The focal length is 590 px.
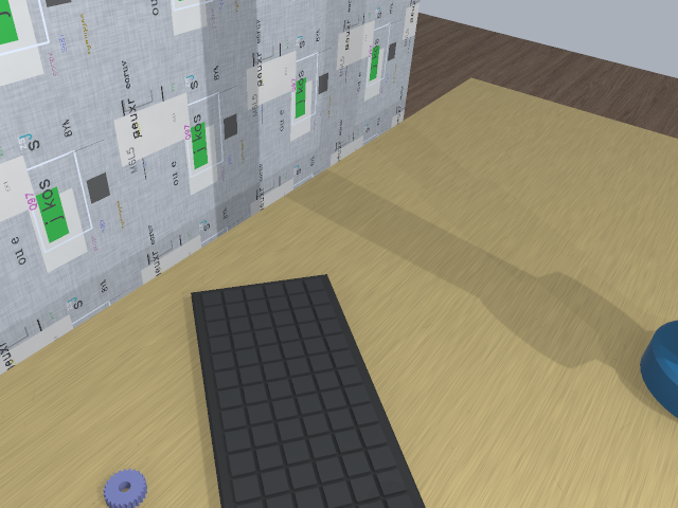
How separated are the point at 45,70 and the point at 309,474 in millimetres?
423

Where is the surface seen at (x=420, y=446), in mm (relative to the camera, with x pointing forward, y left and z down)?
(445, -61, 144)

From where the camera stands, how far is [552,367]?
0.517 metres

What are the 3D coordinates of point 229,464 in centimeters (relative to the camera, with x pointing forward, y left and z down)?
(40.8, 7.5, 14.4)

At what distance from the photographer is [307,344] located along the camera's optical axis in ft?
1.629

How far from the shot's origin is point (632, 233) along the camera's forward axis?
0.693 m

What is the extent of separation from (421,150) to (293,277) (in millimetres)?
327

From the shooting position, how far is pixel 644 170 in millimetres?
818

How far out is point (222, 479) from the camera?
0.398m

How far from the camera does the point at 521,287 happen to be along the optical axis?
60.1 cm

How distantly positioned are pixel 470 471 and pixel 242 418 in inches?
6.72

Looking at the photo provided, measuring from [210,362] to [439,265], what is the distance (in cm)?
26.4

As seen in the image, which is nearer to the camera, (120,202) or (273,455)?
(273,455)

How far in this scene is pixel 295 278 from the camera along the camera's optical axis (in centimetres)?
56.7

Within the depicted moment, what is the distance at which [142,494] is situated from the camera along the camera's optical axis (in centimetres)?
39.6

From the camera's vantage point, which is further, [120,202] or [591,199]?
[591,199]

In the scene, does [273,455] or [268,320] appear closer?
[273,455]

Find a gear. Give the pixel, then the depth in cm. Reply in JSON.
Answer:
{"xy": [124, 483], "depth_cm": 39.9}
